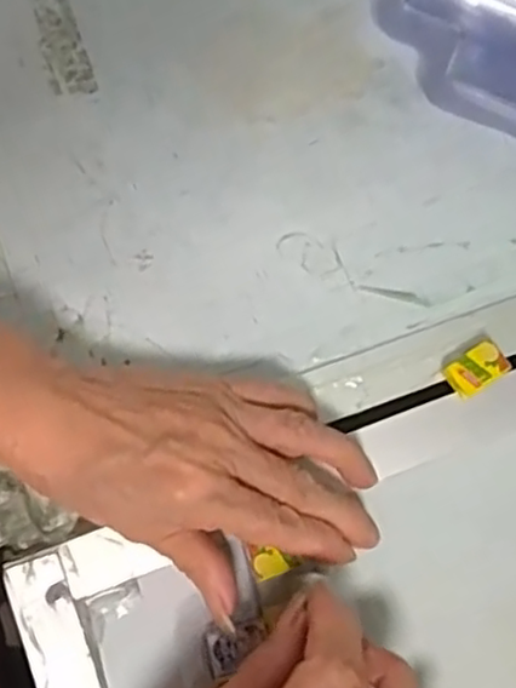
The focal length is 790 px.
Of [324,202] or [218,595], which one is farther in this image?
[324,202]

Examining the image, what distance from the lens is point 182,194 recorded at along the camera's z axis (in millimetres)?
372

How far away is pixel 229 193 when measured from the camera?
14.67 inches

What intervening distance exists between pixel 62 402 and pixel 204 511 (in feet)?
0.22

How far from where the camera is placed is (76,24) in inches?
15.01

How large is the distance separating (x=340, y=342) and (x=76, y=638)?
0.17 metres

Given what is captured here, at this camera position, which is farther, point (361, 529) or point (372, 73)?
point (372, 73)

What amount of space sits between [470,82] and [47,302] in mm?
225

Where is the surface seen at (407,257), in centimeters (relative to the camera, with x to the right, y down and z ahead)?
(7.0, -4.0, 37.0)

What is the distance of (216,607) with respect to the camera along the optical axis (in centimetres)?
31.7

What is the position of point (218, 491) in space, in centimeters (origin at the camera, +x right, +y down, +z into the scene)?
(-1.5, 5.5, 29.6)

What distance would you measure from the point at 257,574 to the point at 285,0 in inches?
10.81

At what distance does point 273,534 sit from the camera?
1.003 feet

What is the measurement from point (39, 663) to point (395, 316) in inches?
8.43

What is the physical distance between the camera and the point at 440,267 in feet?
1.22

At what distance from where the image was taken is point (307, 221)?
0.37 metres

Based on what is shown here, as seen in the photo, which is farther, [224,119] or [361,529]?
[224,119]

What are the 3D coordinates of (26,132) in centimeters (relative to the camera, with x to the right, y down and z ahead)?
(-10.9, -10.0, 36.9)

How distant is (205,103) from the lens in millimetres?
383

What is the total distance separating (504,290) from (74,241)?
0.657ft

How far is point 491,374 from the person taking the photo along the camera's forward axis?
13.83 inches
